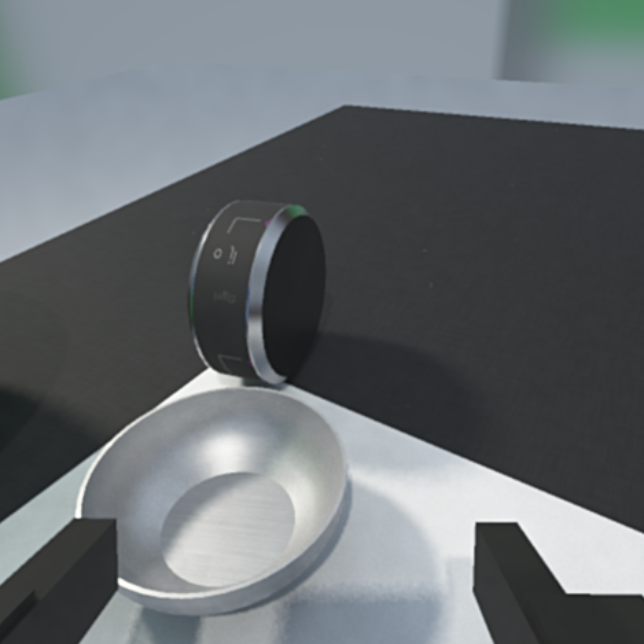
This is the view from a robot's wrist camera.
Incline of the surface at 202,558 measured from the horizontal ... 0 degrees
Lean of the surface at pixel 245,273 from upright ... 40 degrees
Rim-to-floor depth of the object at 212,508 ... 3 cm
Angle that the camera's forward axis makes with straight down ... 57 degrees
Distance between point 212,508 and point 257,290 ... 9 cm
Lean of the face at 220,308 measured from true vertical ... 20 degrees
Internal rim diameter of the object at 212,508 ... 9 cm
